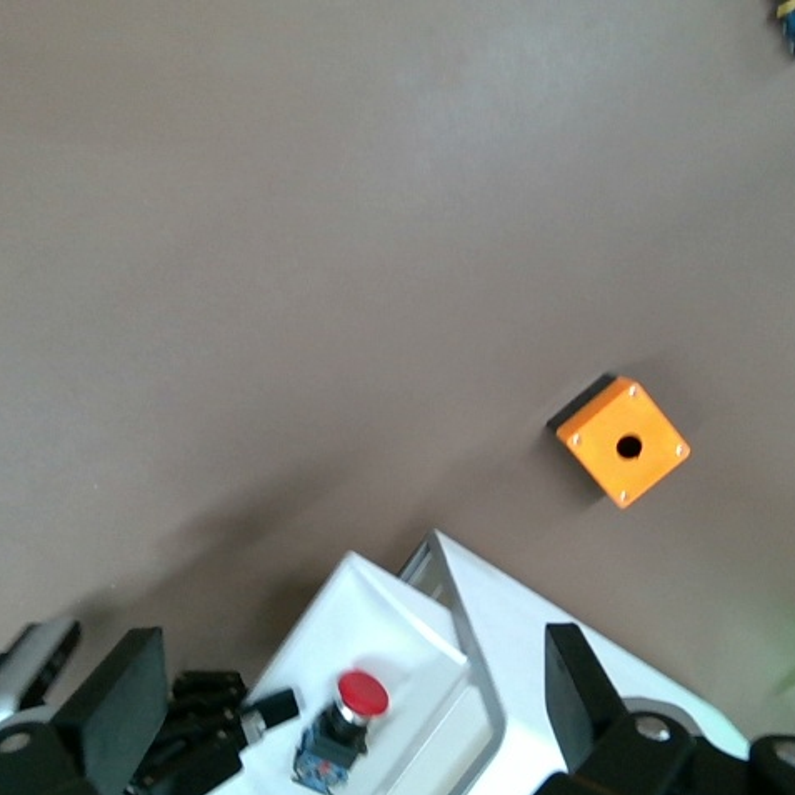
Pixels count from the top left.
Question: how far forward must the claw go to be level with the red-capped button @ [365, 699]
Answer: Approximately 256 mm.

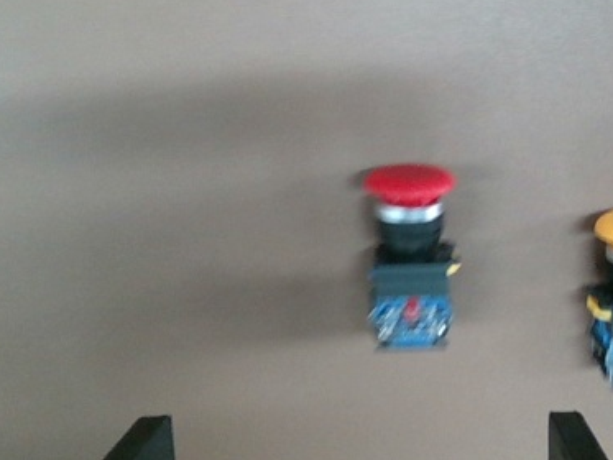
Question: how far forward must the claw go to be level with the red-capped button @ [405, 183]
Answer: Approximately 109 mm.

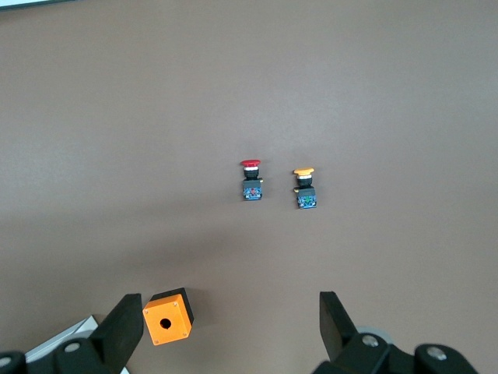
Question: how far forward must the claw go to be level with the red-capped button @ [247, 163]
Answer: Approximately 426 mm.

